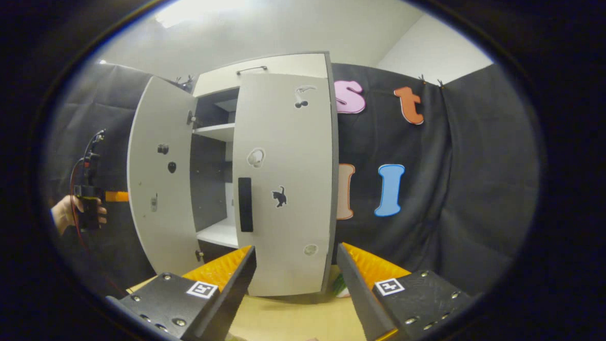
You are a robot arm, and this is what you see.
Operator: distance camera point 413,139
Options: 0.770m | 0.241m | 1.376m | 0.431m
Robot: 0.770m
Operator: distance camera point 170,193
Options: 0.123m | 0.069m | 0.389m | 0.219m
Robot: 0.389m
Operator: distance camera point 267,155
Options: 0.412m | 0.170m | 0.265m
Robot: 0.412m
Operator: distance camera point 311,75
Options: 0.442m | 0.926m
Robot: 0.442m
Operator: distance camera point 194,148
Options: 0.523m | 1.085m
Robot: 0.523m
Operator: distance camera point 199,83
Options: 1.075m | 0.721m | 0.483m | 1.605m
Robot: 0.483m
